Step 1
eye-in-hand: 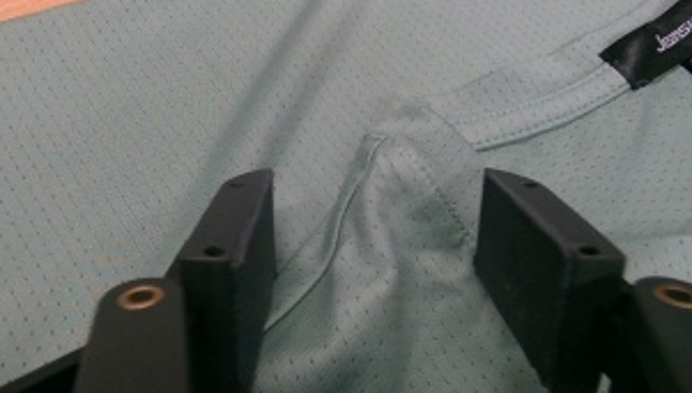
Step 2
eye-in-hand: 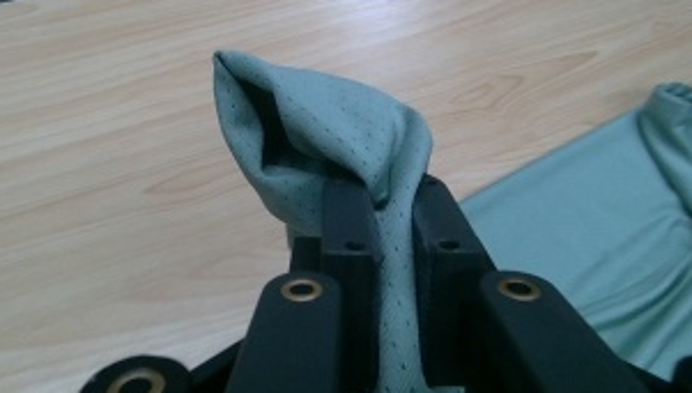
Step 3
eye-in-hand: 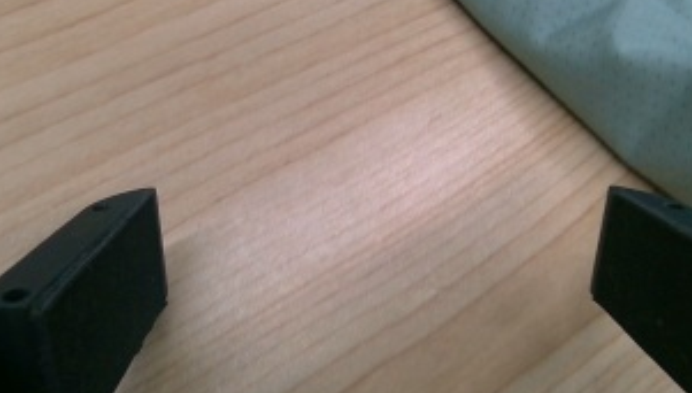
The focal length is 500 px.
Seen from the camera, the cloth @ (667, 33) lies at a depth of 137 mm.
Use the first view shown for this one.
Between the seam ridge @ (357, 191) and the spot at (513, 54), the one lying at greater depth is the spot at (513, 54).
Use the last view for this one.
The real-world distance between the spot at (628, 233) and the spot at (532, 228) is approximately 36 mm.
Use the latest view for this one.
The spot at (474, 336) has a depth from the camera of 110 mm.
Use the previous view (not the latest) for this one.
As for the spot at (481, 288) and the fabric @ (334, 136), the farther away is the fabric @ (334, 136).
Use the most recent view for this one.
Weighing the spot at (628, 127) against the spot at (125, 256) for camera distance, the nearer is the spot at (125, 256).
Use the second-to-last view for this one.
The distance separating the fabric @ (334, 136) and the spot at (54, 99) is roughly 255 mm.
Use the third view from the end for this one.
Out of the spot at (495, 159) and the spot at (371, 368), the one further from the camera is the spot at (495, 159).
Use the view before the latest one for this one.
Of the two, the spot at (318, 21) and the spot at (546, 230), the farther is the spot at (318, 21).
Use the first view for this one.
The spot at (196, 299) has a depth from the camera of 68 mm.
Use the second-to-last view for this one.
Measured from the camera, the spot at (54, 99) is 286 mm away.
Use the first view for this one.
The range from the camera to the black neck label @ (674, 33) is 147 mm.
